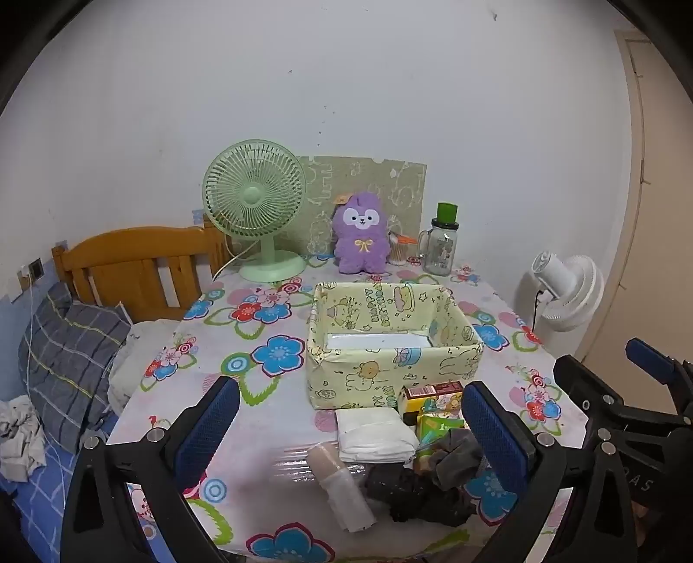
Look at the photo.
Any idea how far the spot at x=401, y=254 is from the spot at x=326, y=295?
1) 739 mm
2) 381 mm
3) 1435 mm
2)
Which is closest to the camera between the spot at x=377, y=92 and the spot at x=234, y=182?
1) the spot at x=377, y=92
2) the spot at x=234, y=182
2)
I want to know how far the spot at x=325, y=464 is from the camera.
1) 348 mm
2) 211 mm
2)
